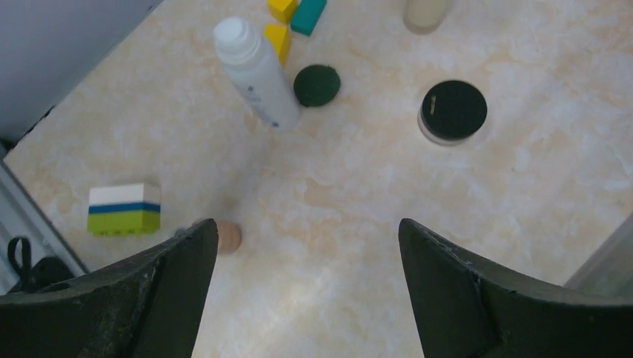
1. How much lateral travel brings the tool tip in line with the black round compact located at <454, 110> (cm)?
14.0 cm to the right or so.
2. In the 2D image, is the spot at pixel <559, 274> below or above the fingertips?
In the 2D image, the spot at pixel <559, 274> is below the fingertips.
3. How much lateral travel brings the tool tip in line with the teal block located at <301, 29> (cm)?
1.2 cm to the left or so.
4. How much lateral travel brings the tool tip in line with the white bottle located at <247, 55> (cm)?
4.4 cm to the left or so.
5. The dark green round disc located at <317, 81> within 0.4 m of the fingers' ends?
yes
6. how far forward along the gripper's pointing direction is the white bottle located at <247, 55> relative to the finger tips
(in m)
Roughly 0.132 m.
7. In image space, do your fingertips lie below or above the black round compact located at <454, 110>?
In the frame, the fingertips are below the black round compact located at <454, 110>.
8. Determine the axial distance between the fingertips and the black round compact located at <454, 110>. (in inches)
About 7.0 in along the axis.
